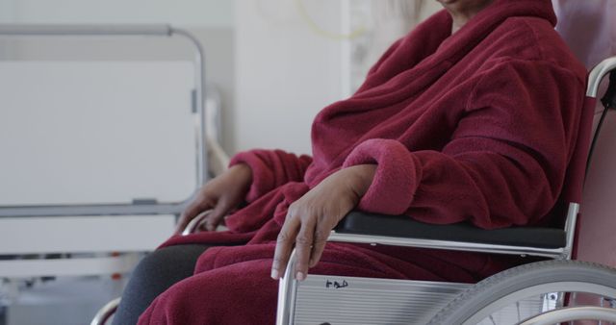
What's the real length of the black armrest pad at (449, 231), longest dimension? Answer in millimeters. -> 350
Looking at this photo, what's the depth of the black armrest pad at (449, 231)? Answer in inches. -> 73.0
